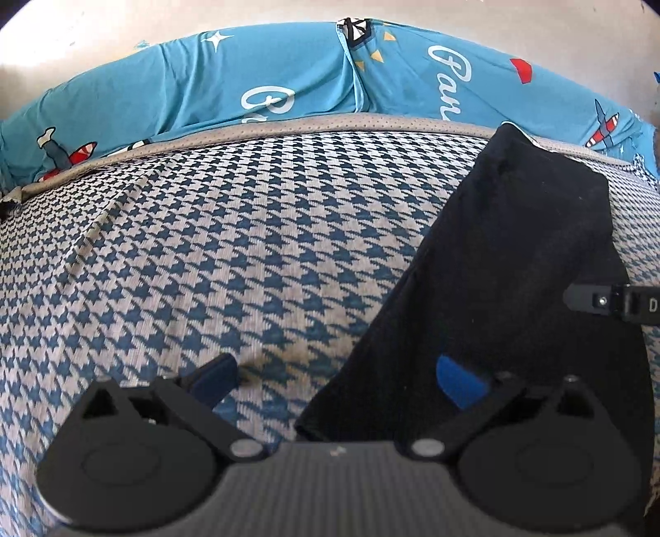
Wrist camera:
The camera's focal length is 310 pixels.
Estimate how far from the lens the bright turquoise sheet at 248,79 is. (Unit: meters)
Answer: 0.356 m
Is the spot at 519,300 set back farther from the camera than the spot at 409,77? (Y/N)
Answer: N
What's the depth of the garment at 516,264 in this frame (meters)?
Answer: 0.205 m
Range to the houndstooth cover at 231,248 (meters)?
Answer: 0.218 m
closer one? the spot at 86,272 / the spot at 519,50
Answer: The spot at 86,272
How far is the spot at 342,48 from where the picture was taken (meters)?
Answer: 0.349 m
Work out how far the spot at 391,45 is from the camera's viewpoint. (Unit: meters)
Answer: 0.358 m
distance camera the spot at 274,404
(Unit: meters)
Answer: 0.138 m
